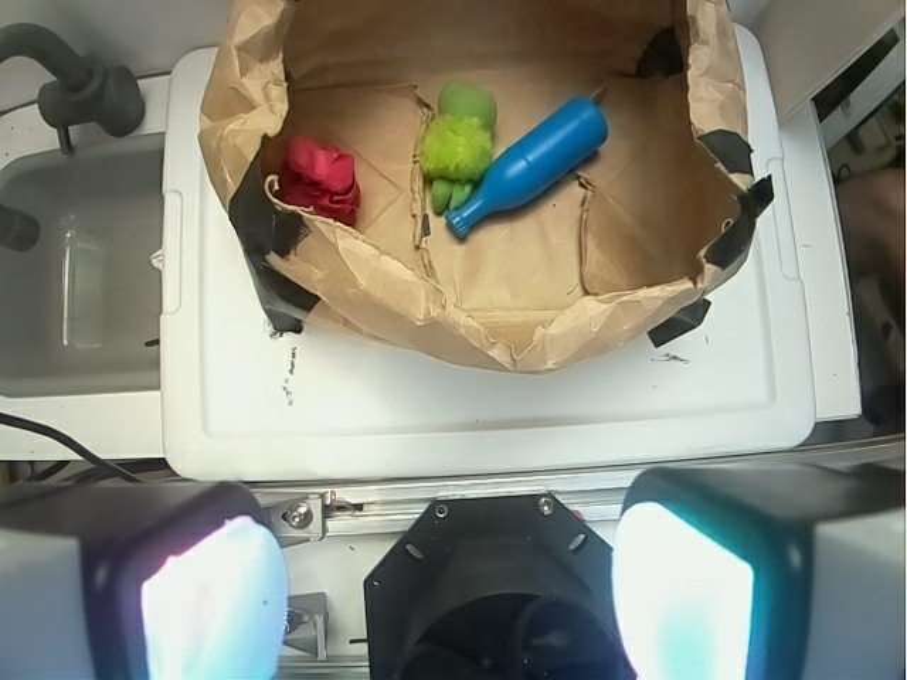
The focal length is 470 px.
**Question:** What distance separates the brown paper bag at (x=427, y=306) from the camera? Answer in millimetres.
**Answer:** 166 mm.

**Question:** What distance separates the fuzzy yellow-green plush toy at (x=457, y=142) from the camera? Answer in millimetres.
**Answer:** 266 mm.

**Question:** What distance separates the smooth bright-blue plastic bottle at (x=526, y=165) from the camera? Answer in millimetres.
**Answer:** 270 mm.

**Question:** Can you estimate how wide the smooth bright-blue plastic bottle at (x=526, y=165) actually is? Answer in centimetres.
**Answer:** 3.3 cm.

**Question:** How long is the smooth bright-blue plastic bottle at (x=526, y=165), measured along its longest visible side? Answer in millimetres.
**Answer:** 111 mm.

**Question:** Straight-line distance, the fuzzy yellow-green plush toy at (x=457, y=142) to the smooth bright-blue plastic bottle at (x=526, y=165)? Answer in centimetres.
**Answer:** 4.3 cm.

